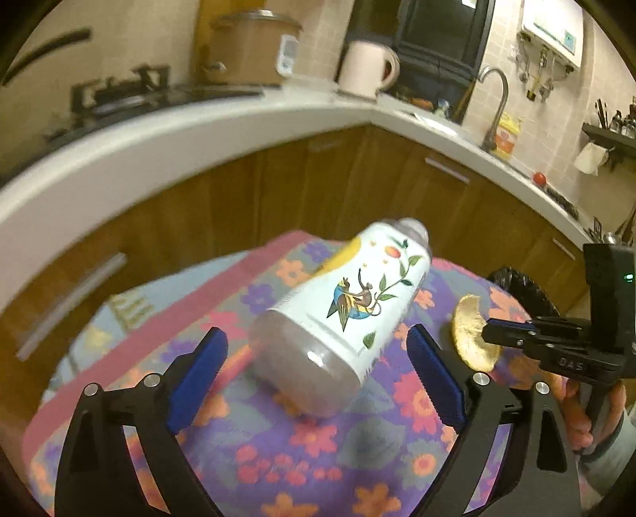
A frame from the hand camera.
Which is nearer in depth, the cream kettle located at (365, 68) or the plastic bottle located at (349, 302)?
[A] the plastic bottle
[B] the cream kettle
A
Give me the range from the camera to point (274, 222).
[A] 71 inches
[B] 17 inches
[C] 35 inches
B
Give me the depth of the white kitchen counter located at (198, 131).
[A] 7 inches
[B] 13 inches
A
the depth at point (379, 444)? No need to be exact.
5 inches.
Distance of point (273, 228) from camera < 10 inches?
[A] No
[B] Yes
A
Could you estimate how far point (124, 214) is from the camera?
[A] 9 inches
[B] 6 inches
B
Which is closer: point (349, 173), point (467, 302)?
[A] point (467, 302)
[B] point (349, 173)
A
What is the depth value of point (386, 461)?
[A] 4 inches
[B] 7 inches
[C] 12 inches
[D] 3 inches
A
